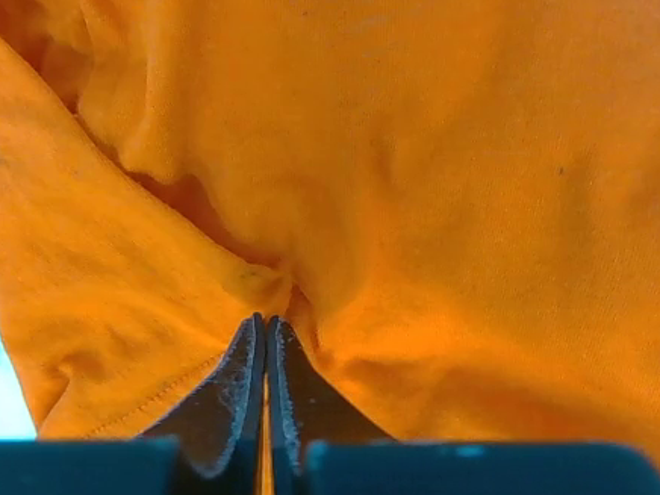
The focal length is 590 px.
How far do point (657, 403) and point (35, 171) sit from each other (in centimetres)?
17.4

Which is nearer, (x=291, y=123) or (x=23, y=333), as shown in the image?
(x=291, y=123)

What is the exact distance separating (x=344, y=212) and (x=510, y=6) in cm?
6.1

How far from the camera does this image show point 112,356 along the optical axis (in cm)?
17.9

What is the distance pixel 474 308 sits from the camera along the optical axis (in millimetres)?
154

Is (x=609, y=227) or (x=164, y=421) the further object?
(x=609, y=227)

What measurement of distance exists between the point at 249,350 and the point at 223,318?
0.163 feet

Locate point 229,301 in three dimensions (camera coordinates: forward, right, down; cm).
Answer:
(16.3, -2.8, 1.5)

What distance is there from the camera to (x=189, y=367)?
177 mm

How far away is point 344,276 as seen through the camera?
0.16 metres

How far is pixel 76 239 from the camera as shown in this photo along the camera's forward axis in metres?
0.16

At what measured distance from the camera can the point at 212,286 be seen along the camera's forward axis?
0.16m

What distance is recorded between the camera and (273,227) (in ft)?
0.52

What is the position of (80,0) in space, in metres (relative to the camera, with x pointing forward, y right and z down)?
(0.145, -0.063, -0.063)

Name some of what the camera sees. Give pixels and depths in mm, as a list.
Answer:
- orange fabric [429, 115]: 145 mm

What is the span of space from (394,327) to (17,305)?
0.11 meters

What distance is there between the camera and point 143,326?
0.17 metres

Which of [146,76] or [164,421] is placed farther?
[146,76]
